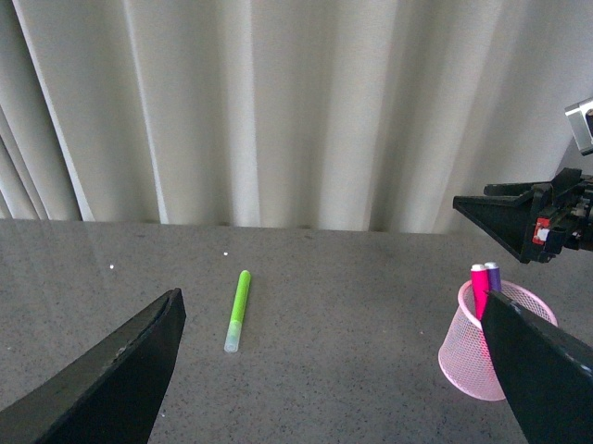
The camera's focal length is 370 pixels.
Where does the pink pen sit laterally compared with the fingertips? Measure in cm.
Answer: Right by 17.2cm
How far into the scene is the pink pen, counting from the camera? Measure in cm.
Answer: About 36.1cm
